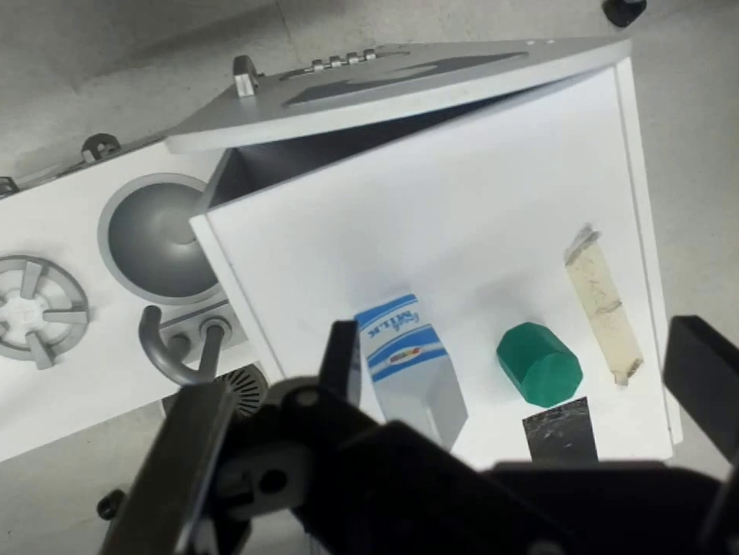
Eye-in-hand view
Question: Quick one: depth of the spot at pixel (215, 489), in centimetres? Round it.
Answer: ~10 cm

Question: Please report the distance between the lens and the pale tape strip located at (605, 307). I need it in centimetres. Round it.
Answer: ~37 cm

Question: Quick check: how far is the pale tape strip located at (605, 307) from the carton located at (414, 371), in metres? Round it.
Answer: ~0.17 m

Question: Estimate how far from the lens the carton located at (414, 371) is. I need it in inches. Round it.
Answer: ~11 in

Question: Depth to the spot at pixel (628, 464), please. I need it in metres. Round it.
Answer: ~0.10 m

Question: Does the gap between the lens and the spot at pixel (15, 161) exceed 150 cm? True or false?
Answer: false

